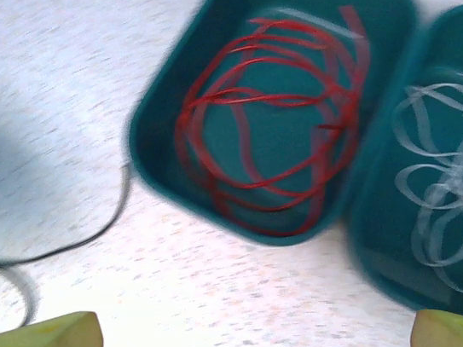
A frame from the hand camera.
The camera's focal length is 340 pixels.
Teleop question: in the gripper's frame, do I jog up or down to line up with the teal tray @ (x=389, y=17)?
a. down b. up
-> b.
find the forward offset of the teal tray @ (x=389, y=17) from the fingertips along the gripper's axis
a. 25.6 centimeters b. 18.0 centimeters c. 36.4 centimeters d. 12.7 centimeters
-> a.
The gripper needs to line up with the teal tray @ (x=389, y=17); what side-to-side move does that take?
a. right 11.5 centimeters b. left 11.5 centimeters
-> a.
